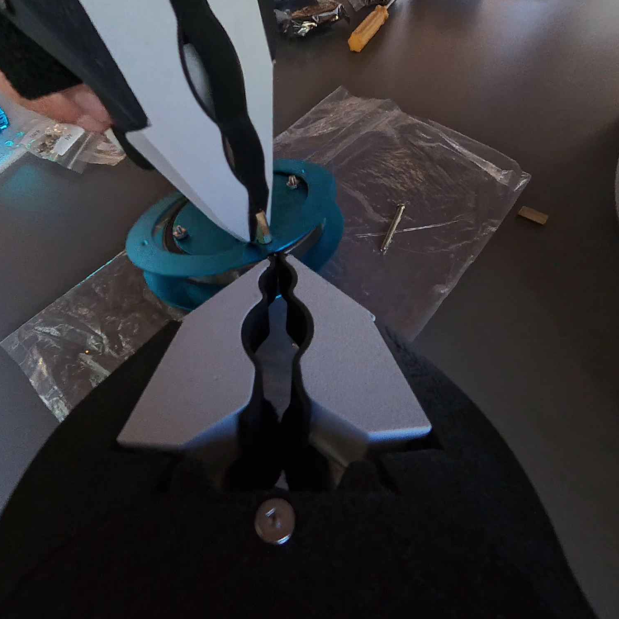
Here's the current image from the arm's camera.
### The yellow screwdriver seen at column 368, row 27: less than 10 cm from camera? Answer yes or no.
no

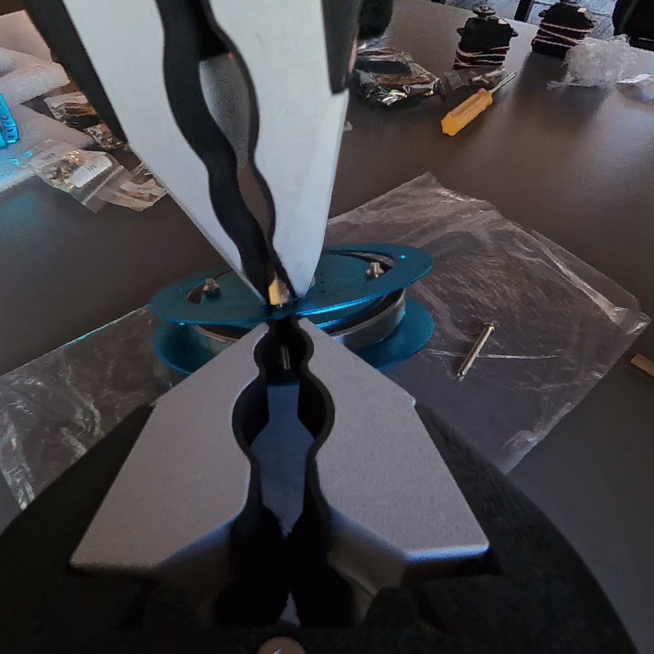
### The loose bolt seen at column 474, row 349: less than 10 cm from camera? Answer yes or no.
no

